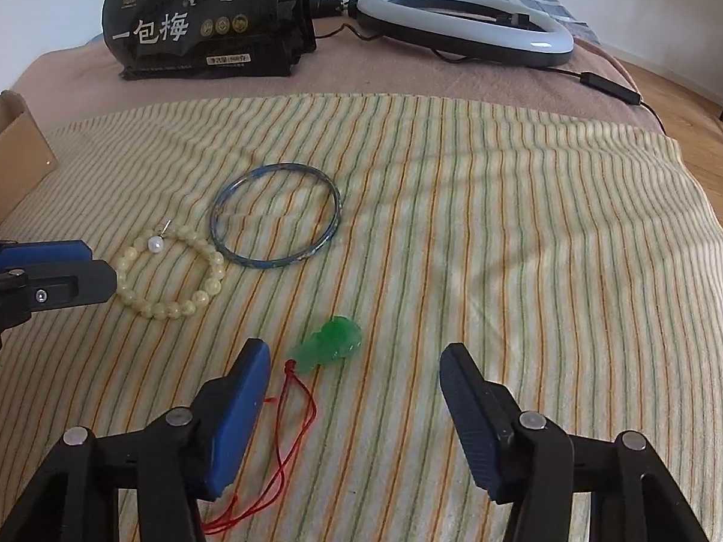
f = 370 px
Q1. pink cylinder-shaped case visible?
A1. No

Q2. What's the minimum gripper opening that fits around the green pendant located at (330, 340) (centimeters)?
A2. 1.6

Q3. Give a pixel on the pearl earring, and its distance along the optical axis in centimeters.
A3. (156, 244), 17.6 cm

